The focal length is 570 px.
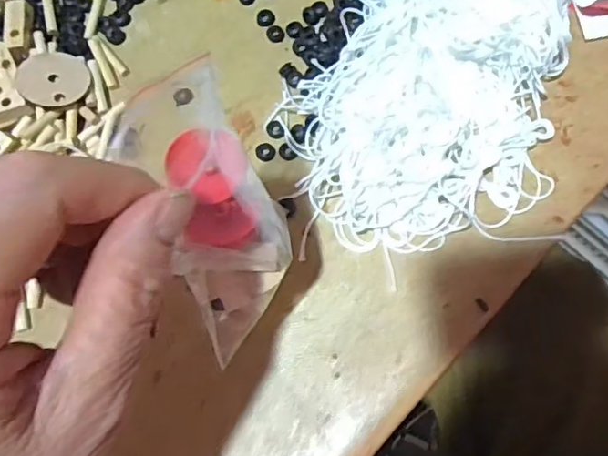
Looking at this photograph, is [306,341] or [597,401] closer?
[306,341]

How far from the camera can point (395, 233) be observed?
28.8cm

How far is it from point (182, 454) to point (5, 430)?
0.153 m

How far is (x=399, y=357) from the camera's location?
0.273m

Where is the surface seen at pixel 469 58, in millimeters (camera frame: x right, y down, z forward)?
(88, -89, 287)

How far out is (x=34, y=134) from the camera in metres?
0.314

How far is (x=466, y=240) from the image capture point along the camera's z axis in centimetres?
28.4

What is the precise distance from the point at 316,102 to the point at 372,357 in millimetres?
130

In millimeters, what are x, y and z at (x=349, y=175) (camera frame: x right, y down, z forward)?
(23, -27, 282)

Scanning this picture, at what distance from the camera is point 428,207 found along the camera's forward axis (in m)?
0.284

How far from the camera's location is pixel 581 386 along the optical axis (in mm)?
379

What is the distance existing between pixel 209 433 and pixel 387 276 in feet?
0.372

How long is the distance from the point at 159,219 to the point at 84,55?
20.7 cm

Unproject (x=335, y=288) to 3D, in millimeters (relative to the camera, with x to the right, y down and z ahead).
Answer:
(17, 30, 289)

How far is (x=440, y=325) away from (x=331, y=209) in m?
0.080

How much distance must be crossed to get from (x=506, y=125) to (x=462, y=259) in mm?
75

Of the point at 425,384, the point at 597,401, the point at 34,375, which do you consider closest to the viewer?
the point at 34,375

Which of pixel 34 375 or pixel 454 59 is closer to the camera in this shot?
pixel 34 375

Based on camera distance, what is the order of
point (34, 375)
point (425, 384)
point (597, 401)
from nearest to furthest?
1. point (34, 375)
2. point (425, 384)
3. point (597, 401)

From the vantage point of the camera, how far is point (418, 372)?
0.273 metres

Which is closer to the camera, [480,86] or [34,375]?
[34,375]

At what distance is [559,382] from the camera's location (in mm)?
383

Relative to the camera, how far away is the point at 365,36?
0.286 metres
